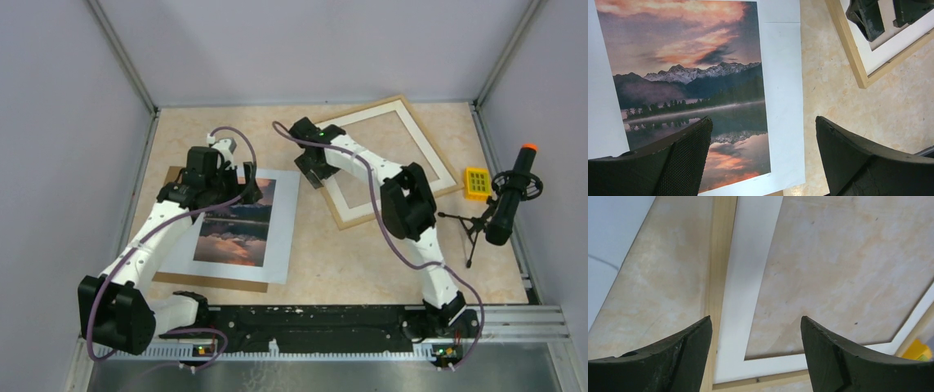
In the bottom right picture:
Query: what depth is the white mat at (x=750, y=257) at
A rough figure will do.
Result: About 17 centimeters.
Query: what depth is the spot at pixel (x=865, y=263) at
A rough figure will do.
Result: About 22 centimeters.
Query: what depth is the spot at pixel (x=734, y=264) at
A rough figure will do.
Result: About 17 centimeters.
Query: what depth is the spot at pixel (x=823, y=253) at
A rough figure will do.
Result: About 19 centimeters.
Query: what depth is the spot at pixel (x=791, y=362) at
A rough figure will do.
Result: About 27 centimeters.
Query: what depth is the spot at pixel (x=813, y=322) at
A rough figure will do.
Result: About 12 centimeters.
